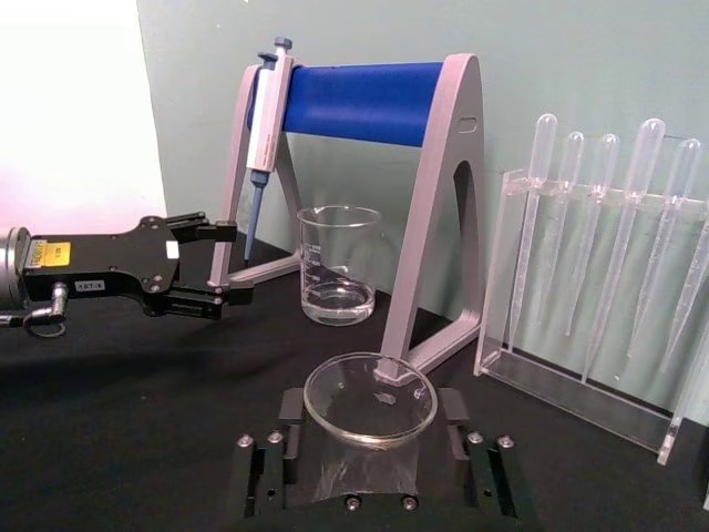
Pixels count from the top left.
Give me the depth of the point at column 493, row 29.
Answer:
From the lens, the point at column 493, row 29 is about 39.1 centimeters away.
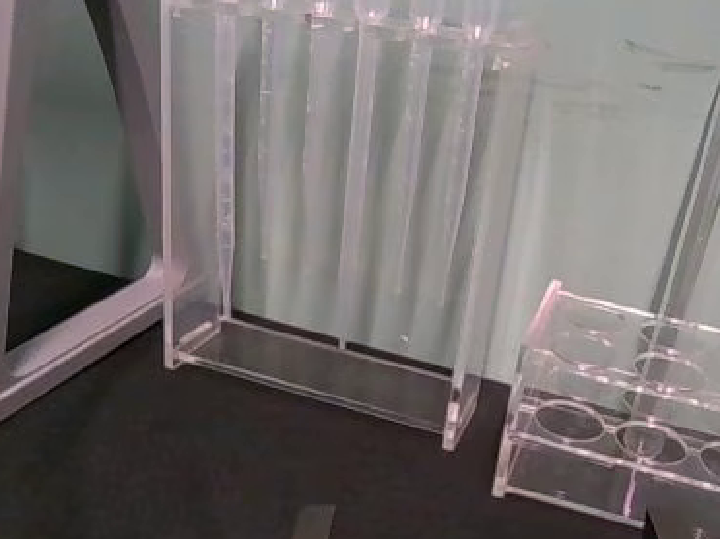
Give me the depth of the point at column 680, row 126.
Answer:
From the lens, the point at column 680, row 126 is about 33.0 centimeters away.
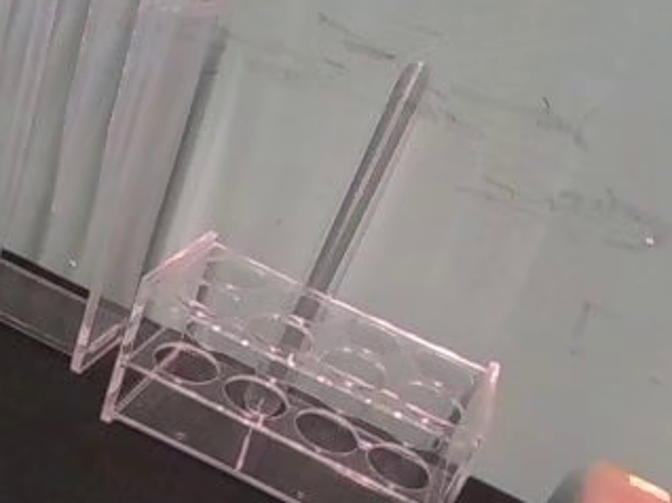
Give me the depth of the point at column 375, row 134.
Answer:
From the lens, the point at column 375, row 134 is about 39.5 centimeters away.
